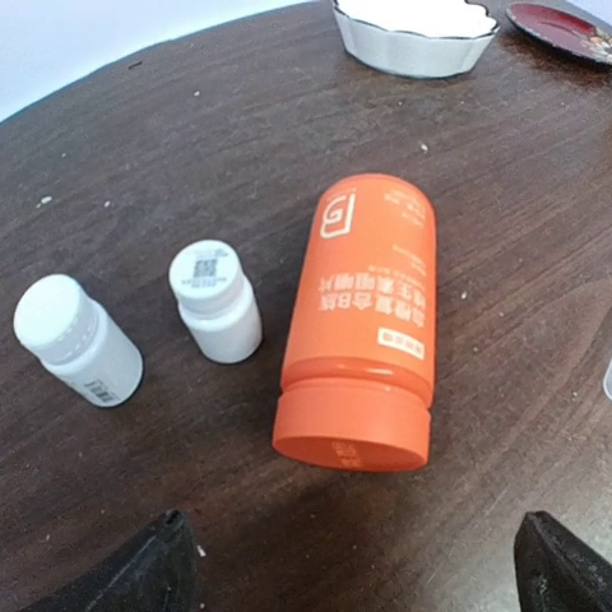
What left-right shift would put the TCP in line with the white bowl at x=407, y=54 in cm?
right 3.7
How far off is the orange bottle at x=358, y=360 from the hand's fingertips in cm? Digits only.
5.2
Gripper vs the white bowl in the camera picture: move up or move down to point straight at it?
up
